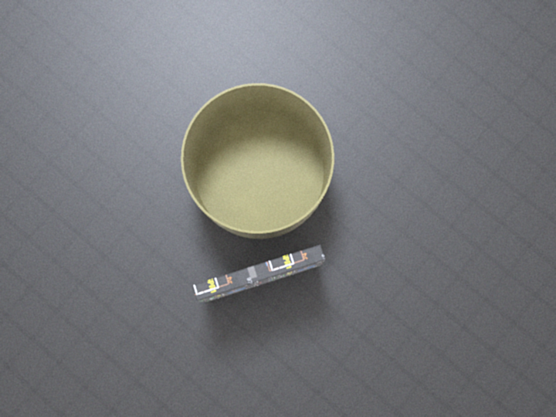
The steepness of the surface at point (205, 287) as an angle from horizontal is 0°.
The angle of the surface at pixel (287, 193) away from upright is 90°.
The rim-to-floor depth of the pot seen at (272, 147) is 2.8 in.
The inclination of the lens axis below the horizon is 82°.
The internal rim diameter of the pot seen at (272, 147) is 4.8 in.
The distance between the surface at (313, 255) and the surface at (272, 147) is 5.3 in.
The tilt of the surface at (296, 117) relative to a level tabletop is 86°.
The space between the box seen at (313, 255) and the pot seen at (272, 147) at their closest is 0.8 in.
